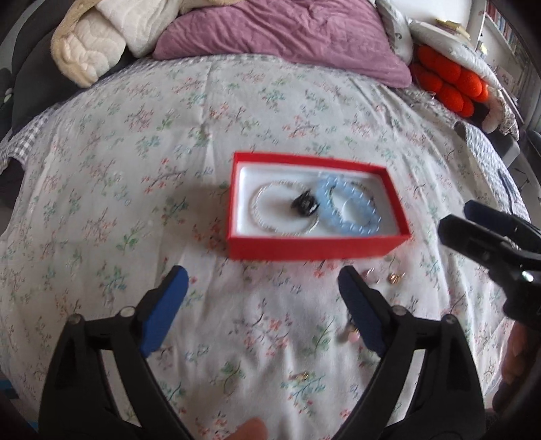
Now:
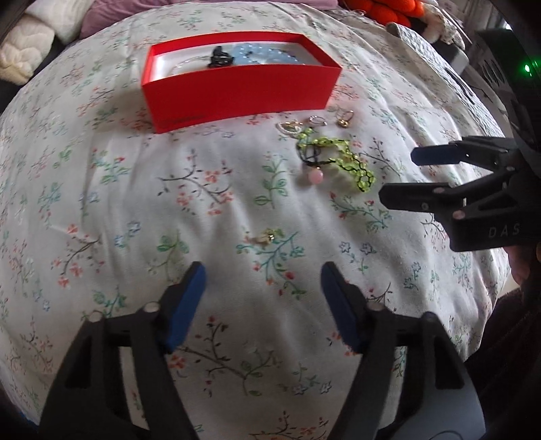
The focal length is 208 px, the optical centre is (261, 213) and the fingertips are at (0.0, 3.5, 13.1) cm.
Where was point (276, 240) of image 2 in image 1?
[309, 378]
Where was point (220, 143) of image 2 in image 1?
[288, 298]
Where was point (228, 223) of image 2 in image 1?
[279, 365]
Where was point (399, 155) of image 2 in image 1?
[426, 311]
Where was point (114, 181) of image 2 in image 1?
[187, 306]
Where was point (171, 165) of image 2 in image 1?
[243, 309]
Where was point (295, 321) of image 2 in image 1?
[303, 428]
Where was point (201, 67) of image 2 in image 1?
[284, 204]
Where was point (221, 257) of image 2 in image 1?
[268, 386]
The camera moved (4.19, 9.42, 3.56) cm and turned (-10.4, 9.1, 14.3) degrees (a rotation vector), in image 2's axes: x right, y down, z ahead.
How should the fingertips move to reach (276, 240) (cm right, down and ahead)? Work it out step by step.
Match in image 1: (309, 378)
Lens distortion: too large to triangulate
Depth ≈ 14.0 cm
Right of the camera = (x − centre x) × depth / focal length = (276 − 261) × 14.0 / 208 = 1.0 cm
Down from the camera = (y − centre y) × depth / focal length = (240 − 213) × 14.0 / 208 = 1.8 cm
From the fingertips = (right, down, depth) − fingertips = (1.0, 1.8, 14.0) − (0.0, 3.5, 13.1) = (1.0, -1.7, 0.9) cm
Between the fingers? maybe
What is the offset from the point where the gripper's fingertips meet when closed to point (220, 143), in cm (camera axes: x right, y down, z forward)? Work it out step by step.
Match in image 1: (288, 298)
Lens distortion: too large to triangulate
Depth ≈ 16.0 cm
Right of the camera ≈ -3.3 cm
Down from the camera ≈ -5.6 cm
From the fingertips = (right, down, depth) − fingertips = (-3.3, -5.6, 16.0) − (0.0, 3.5, 13.1) = (-3.3, -9.1, 2.9) cm
Between the fingers? no
